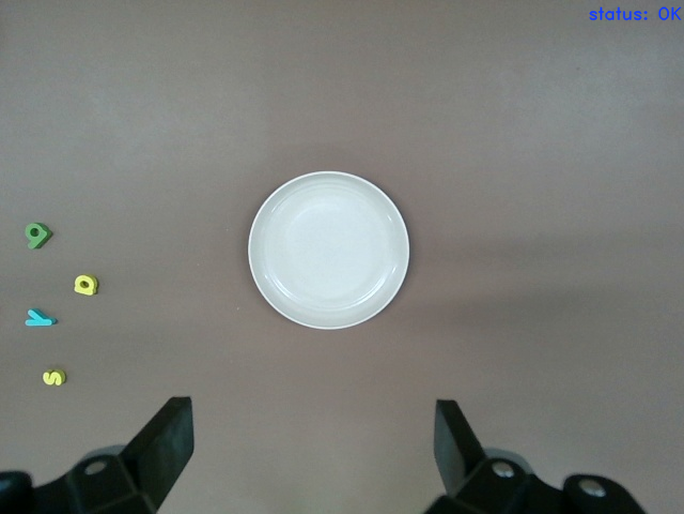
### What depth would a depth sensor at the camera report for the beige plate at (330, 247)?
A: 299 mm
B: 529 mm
B

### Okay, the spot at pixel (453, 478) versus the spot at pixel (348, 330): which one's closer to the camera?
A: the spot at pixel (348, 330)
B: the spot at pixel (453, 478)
B

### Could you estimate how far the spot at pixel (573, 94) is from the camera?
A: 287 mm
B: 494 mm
B

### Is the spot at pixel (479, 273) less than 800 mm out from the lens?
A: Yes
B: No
A

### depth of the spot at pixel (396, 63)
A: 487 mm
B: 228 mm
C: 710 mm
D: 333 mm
A

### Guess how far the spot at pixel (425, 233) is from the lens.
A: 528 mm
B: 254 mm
A

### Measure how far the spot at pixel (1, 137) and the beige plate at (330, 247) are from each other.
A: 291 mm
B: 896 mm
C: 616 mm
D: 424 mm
D

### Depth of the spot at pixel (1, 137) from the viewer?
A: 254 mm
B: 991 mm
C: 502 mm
C

